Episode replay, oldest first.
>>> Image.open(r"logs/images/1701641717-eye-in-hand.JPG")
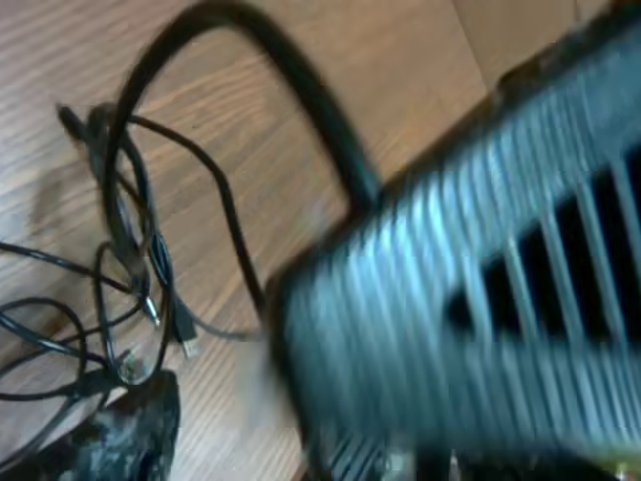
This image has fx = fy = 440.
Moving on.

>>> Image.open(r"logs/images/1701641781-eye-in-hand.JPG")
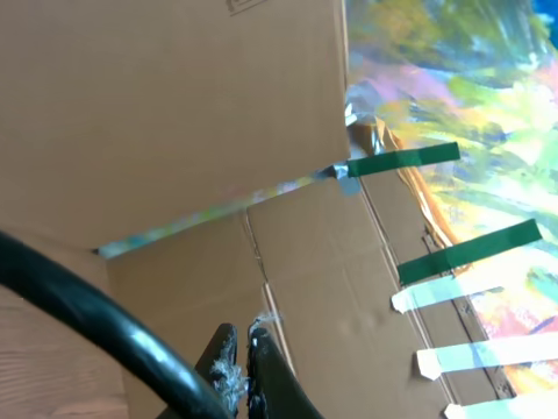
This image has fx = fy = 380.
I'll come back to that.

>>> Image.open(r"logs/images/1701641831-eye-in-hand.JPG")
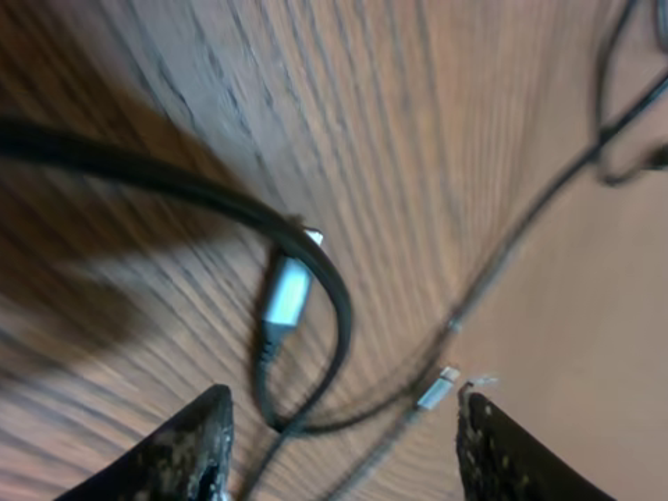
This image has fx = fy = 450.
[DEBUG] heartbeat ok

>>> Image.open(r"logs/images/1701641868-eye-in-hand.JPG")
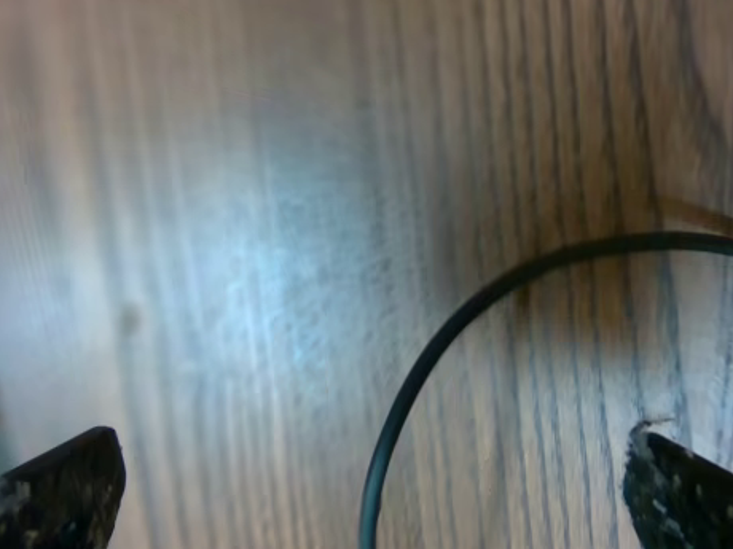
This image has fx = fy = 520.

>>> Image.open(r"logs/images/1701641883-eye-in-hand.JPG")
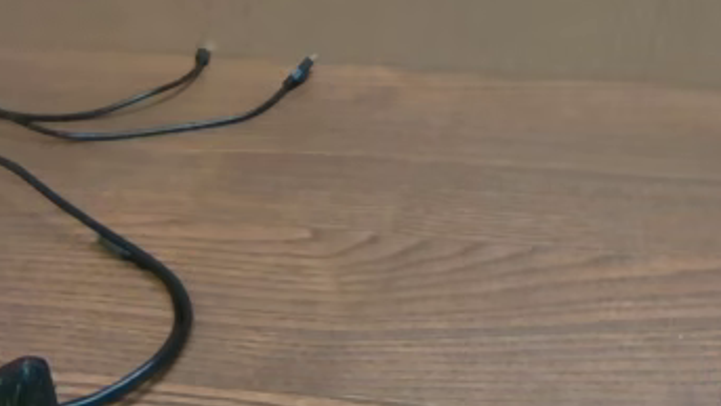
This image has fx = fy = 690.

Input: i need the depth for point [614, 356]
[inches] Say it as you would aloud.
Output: thirteen inches
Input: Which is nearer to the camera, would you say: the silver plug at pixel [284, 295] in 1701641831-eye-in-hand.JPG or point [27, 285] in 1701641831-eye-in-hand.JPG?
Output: point [27, 285] in 1701641831-eye-in-hand.JPG
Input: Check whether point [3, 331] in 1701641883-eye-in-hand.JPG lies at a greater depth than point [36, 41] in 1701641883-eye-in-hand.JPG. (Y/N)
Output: N
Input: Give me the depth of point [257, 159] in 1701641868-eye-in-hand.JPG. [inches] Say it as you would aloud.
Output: six inches
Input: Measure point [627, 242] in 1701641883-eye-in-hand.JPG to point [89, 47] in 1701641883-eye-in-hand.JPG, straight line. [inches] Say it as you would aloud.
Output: twenty inches
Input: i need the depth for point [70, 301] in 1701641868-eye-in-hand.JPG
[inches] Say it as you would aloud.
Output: seven inches
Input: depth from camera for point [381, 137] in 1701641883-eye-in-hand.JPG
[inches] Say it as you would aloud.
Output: twenty inches
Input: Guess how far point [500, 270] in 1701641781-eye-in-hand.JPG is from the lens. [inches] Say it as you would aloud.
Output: thirty-four inches
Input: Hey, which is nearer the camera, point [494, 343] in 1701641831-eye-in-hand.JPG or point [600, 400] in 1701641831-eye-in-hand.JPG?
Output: point [494, 343] in 1701641831-eye-in-hand.JPG
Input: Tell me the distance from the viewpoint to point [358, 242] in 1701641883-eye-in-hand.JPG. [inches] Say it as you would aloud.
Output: sixteen inches
